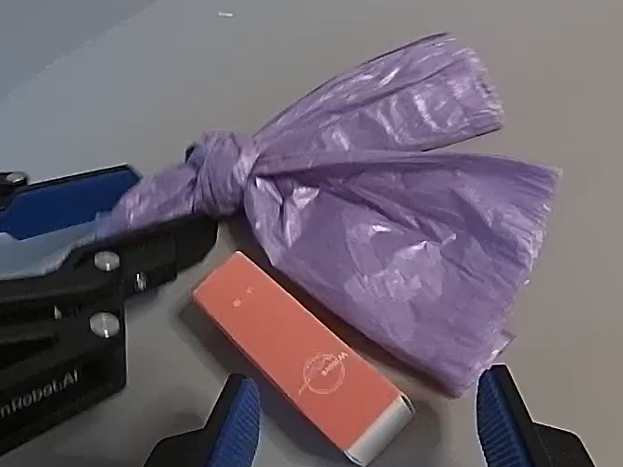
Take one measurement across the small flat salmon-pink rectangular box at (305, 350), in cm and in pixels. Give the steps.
Real span ≈ 2.0 cm
Endpoints: (273, 385), (327, 328)
Span in pixels = √((327 - 273)² + (385 - 328)²) = 79 px
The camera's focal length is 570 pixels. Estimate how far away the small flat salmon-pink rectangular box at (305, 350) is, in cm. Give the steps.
Distance from the camera = focal length × real span / span in pixels = 570 × 2.0 / 79 = 14.4 cm
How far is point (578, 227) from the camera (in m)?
0.162
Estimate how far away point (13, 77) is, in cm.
29.5
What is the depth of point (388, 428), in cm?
13.4
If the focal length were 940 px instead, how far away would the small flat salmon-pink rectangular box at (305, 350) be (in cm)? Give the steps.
Distance from the camera = focal length × real span / span in pixels = 940 × 2.0 / 79 = 23.8 cm
